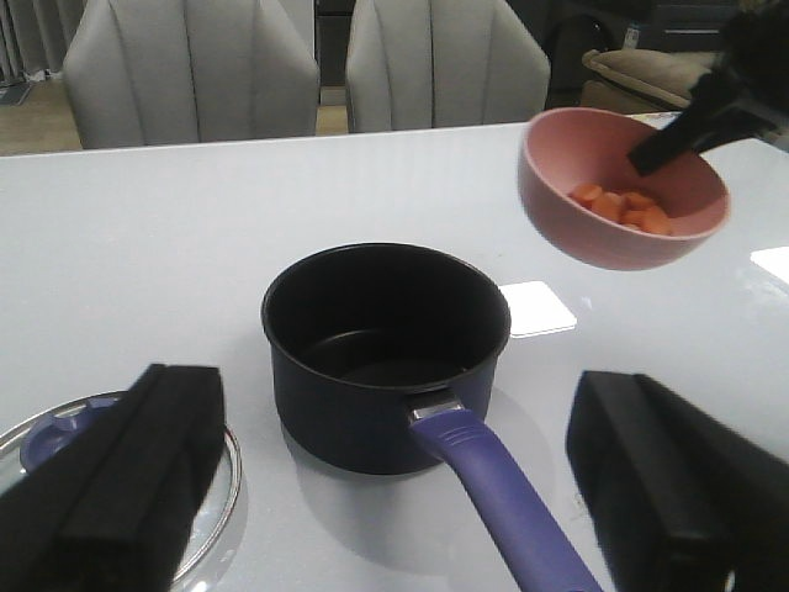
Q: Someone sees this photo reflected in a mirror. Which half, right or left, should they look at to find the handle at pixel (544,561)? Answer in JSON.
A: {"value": "left"}
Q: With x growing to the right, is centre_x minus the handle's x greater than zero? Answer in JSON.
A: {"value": "no"}
